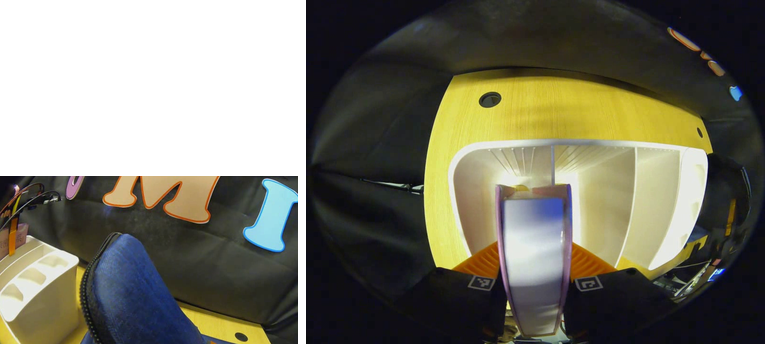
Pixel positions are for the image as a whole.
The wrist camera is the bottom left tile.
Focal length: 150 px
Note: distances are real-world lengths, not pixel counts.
Query: how far apart the spot at (151, 195) and the spot at (109, 221)
Result: 18.1 centimetres.
Query: Could you estimate how far the spot at (109, 221) is from the camera?
Result: 52.2 centimetres.
Query: distance between the schoolbag @ (140, 318) and the spot at (244, 279)?
Result: 48.4 centimetres.
Query: From this vantage point, how far off is the schoolbag @ (140, 318)?
Result: 8.1 centimetres.
Query: Distance of the spot at (114, 186) from the lens?
Result: 46.9 centimetres.
